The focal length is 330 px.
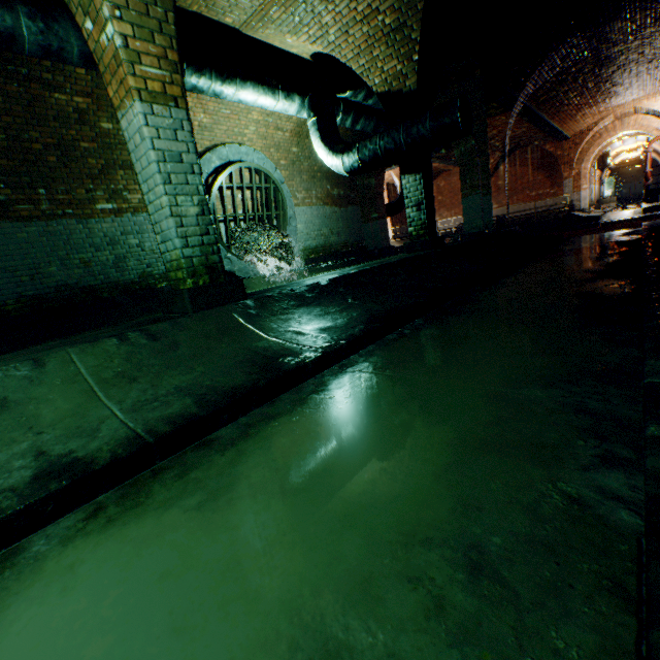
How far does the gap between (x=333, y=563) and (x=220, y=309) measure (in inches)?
101

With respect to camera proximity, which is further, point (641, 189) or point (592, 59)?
point (641, 189)

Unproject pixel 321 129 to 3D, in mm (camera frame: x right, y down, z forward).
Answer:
(-184, -4221, 6945)

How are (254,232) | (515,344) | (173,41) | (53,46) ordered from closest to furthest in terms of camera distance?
(515,344), (173,41), (53,46), (254,232)

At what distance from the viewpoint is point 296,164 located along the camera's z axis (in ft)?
33.5

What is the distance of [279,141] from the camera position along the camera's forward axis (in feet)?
30.8

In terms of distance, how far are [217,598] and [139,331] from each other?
223 centimetres

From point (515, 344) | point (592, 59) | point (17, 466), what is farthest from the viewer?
point (592, 59)

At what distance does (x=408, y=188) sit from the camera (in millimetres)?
6551

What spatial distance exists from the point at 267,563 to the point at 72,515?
0.91 metres

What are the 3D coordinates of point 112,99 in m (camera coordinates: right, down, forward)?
(-1.95, -2.07, 2.96)

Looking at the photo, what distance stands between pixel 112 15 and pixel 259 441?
3.39 meters

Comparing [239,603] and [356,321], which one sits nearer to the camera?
[239,603]

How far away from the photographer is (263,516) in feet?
3.63

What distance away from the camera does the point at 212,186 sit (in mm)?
7906

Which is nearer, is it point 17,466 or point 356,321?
point 17,466

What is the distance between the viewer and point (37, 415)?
1.82 metres

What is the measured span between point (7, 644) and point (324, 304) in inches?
120

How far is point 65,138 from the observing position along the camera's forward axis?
608 centimetres

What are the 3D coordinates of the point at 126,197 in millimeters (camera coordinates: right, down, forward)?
(-4347, -2828, 7043)

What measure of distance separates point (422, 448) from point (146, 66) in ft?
11.7

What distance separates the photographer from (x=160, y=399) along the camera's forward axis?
194 cm

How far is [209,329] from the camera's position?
2824 millimetres
